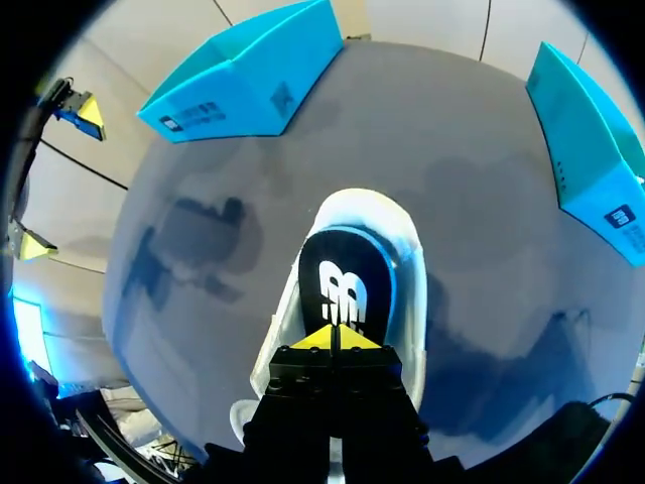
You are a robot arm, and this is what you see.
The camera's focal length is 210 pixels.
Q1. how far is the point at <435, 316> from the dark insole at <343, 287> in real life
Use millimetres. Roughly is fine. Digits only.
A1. 119

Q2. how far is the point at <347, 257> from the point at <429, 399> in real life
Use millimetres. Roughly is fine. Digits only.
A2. 181

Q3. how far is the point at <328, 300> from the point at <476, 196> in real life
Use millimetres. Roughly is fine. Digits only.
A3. 196

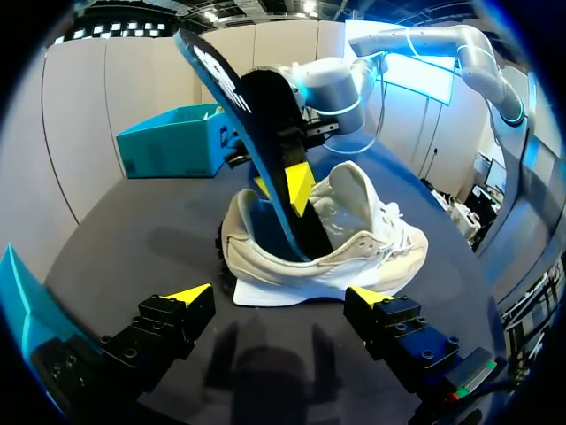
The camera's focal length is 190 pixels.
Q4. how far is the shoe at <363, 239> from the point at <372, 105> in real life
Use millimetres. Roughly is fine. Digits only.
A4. 2192

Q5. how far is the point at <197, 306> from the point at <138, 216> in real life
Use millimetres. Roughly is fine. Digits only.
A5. 326

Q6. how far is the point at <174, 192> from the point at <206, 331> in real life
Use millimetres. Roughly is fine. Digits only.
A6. 306

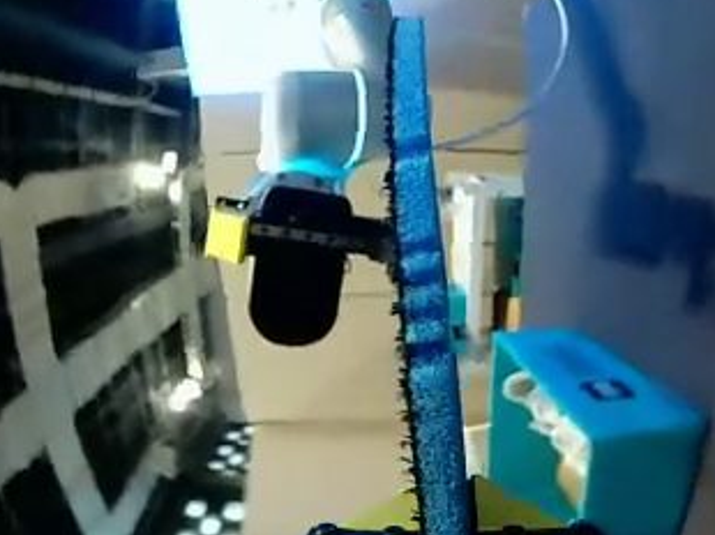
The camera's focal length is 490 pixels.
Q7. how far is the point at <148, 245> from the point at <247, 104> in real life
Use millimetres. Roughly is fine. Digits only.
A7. 4486

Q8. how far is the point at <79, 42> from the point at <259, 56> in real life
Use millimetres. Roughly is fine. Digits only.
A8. 4040

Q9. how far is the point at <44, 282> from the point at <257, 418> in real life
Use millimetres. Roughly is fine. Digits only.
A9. 3018

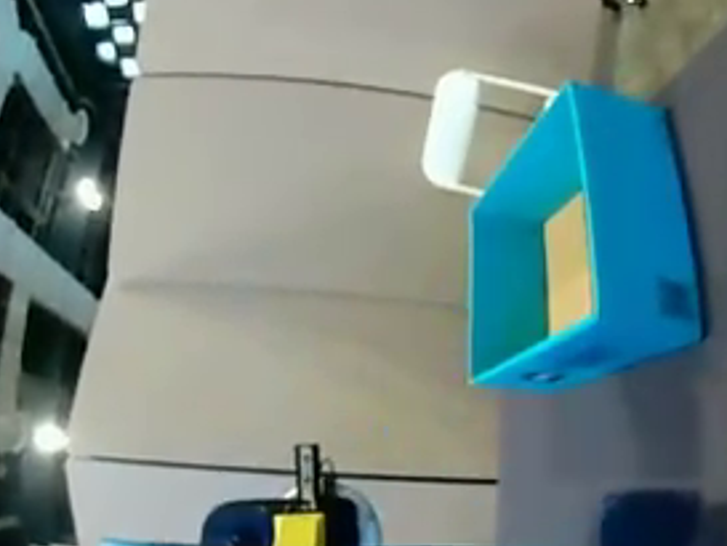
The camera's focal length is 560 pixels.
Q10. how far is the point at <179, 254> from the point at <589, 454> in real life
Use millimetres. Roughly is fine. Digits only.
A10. 1663

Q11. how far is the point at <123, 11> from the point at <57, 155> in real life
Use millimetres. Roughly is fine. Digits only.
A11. 1920

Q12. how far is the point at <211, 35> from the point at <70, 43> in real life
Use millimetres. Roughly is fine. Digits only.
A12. 3945

